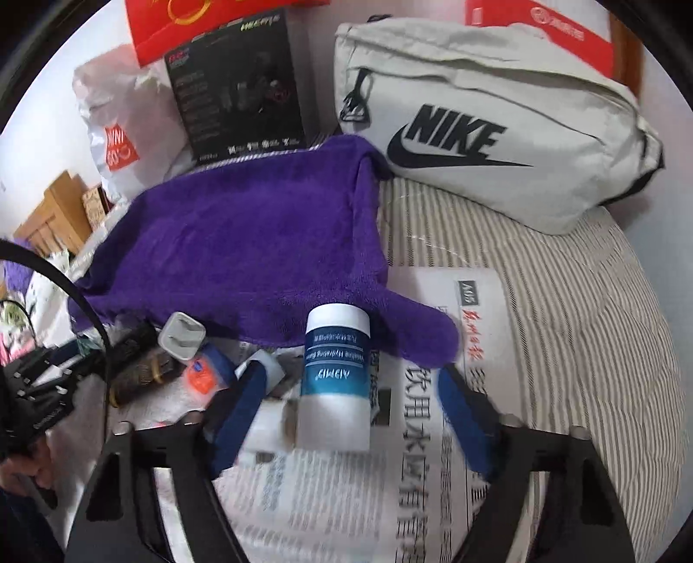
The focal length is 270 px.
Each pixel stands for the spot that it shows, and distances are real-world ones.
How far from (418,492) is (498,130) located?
27.0 cm

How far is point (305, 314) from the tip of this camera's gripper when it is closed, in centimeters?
4.1

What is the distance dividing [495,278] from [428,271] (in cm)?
5.1

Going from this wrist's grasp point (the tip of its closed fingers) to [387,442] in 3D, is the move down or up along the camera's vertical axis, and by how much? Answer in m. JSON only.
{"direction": "down", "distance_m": 0.043}

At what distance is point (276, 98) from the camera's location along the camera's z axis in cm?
28.9

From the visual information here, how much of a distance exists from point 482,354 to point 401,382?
5.3 cm

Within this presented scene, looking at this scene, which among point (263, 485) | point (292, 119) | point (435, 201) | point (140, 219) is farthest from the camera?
point (292, 119)

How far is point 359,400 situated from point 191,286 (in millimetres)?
174

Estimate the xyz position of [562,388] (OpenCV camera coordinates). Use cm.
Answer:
(13.9, 6.2, 12.7)

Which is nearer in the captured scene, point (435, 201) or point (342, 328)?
point (342, 328)

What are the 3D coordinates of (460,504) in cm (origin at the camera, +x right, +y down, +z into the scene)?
(5.6, 10.9, 9.7)

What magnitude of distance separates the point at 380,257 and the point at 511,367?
107mm

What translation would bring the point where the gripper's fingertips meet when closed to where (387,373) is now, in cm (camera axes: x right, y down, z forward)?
(2.0, 1.0, 2.1)

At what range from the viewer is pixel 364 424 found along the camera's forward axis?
0.366 feet

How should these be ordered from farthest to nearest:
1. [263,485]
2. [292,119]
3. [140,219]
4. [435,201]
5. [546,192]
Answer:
[292,119], [140,219], [435,201], [546,192], [263,485]

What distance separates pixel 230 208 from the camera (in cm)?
26.6

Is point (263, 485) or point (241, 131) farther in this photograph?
point (241, 131)

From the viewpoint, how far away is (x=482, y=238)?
21.4 cm

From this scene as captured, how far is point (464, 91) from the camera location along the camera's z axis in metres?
0.172

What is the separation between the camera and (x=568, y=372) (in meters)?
0.133

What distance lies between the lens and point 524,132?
161 millimetres

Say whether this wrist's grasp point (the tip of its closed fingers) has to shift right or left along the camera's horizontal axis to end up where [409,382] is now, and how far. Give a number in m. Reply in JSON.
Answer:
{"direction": "right", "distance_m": 0.032}

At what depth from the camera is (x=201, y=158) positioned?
0.370 meters

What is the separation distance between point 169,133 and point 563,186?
1.782 feet

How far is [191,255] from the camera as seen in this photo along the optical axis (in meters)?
0.224

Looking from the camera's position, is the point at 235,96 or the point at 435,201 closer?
the point at 435,201

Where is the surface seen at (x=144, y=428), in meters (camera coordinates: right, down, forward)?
(-0.148, 0.095, 0.129)
